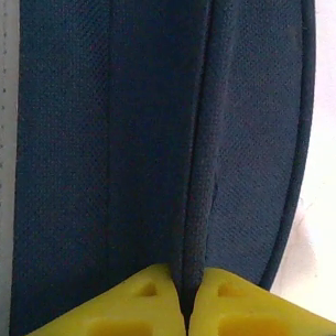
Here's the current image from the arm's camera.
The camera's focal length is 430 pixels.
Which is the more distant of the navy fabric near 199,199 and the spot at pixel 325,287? the spot at pixel 325,287
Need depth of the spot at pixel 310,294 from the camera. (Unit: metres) roughly 0.37 metres
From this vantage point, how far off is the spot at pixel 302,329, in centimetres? roughly 7 centimetres
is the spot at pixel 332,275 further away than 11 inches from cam yep
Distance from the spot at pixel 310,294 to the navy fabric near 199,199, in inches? roughly 12 inches
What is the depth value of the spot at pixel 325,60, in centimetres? roughly 35 centimetres
